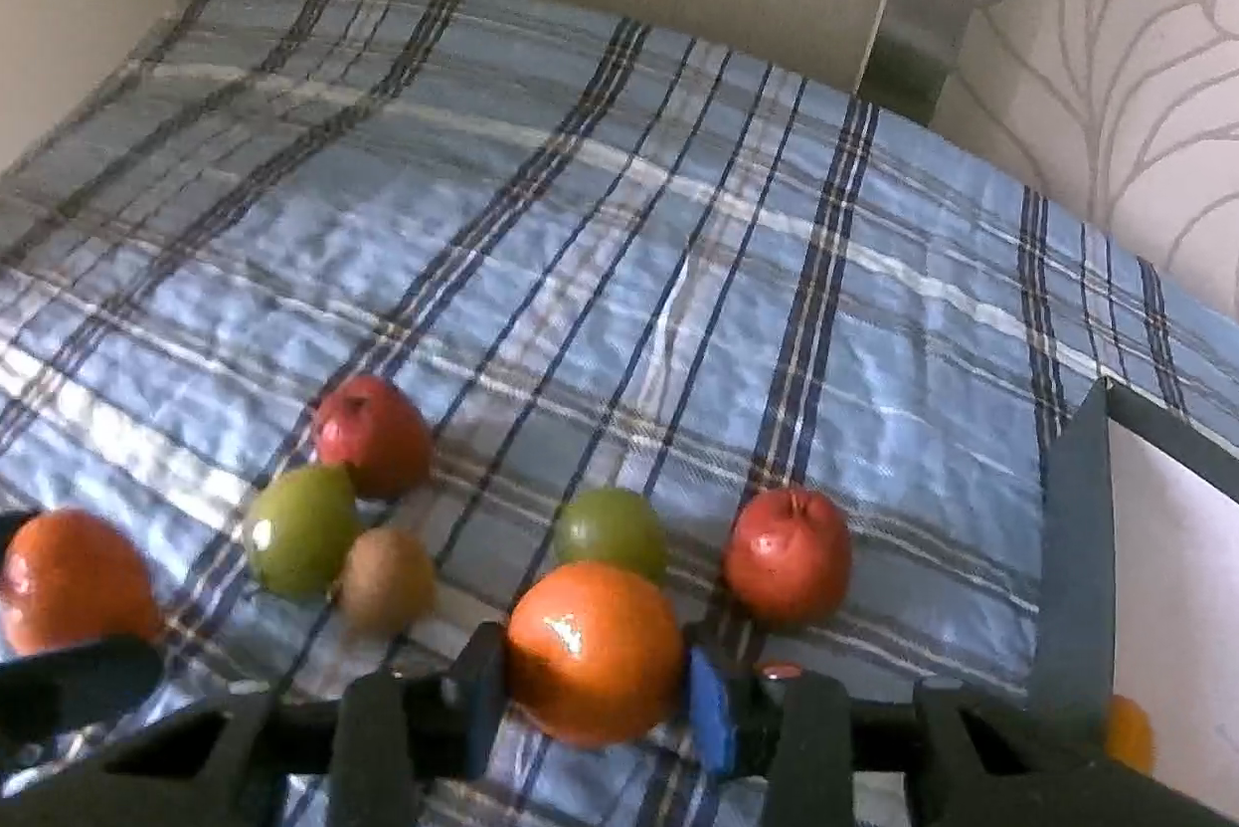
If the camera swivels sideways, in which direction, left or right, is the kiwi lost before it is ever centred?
Right.
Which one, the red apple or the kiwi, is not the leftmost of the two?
The red apple.
